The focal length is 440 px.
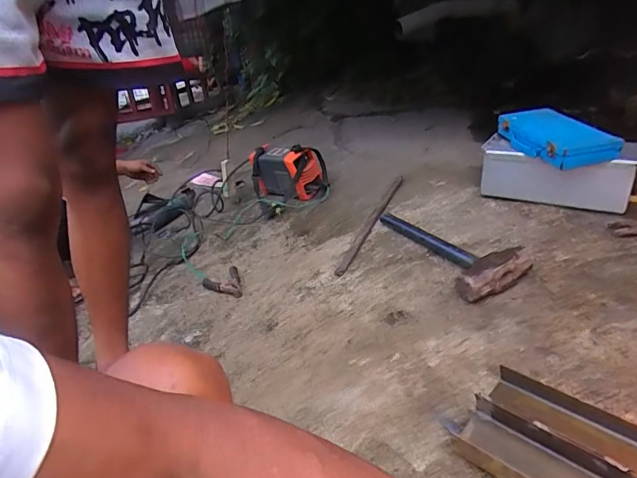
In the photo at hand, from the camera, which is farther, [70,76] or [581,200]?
[581,200]

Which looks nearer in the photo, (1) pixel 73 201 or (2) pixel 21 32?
(2) pixel 21 32

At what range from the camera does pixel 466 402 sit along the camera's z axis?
0.672 m

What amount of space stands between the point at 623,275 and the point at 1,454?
96.7cm

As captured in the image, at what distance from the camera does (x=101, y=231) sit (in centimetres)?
73.0

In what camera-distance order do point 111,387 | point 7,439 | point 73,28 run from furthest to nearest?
1. point 73,28
2. point 111,387
3. point 7,439

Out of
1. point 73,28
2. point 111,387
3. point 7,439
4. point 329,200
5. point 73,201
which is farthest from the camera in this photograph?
point 329,200

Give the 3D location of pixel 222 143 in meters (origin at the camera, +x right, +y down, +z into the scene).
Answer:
(-0.496, -0.493, 2.266)

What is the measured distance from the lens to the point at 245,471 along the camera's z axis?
0.243 metres

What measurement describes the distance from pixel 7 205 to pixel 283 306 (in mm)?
616

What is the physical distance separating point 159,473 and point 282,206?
1.164m

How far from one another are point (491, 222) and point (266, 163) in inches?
27.62

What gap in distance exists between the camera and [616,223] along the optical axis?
0.975 meters

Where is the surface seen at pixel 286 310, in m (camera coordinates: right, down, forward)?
(-0.072, 0.161, 0.982)

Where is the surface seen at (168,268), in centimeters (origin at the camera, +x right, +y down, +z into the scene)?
(-43.6, 8.5, 127.2)

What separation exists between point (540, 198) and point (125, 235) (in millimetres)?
958

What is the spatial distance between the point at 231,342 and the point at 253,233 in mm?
462

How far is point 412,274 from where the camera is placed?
3.175ft

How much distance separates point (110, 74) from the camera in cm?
57.9

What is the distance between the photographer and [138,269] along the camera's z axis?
130.9 cm

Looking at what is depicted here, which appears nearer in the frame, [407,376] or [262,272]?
[407,376]

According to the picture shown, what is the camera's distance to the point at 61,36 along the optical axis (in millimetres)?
514

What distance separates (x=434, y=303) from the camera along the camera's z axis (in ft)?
2.868
